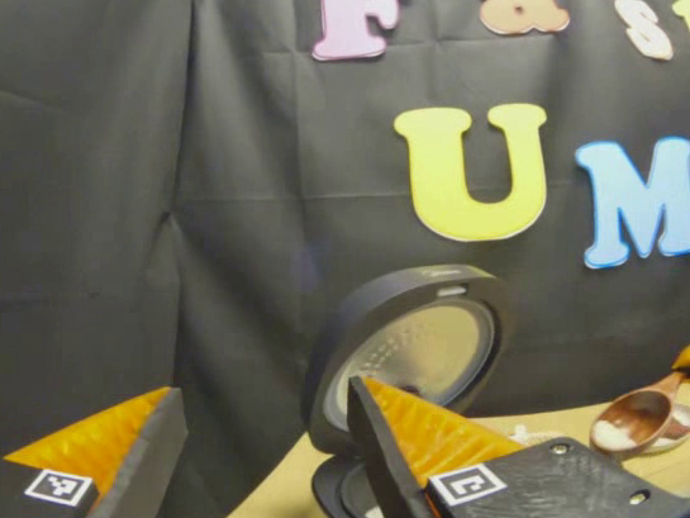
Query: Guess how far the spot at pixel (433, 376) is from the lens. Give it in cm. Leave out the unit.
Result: 47.4
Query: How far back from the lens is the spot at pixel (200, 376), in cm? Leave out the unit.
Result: 93.3
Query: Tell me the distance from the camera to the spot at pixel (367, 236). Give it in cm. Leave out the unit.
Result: 87.2
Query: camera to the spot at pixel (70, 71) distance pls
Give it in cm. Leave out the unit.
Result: 57.9
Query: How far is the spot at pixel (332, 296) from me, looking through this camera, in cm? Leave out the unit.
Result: 88.9
